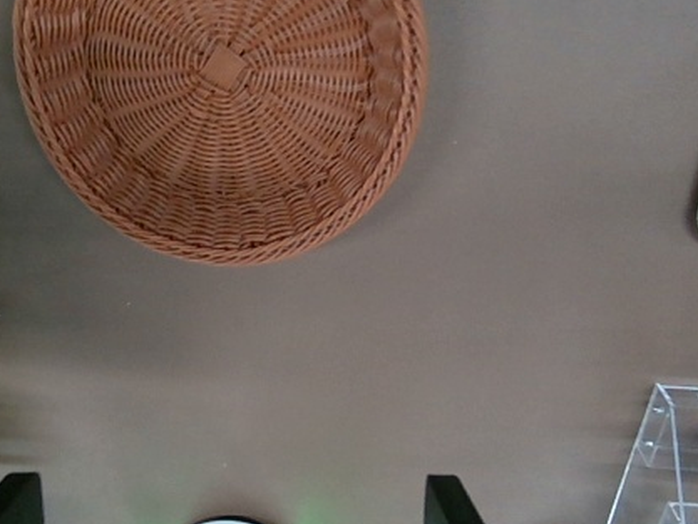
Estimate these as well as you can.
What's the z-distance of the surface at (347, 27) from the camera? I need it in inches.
18.7 in.

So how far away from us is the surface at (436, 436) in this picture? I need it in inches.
Around 26.1 in.

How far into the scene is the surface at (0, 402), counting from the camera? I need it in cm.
It's about 65.6 cm away.

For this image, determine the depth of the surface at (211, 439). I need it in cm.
The depth is 67.1 cm.

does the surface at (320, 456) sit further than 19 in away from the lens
yes

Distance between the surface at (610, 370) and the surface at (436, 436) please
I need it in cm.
17.5 cm or so.

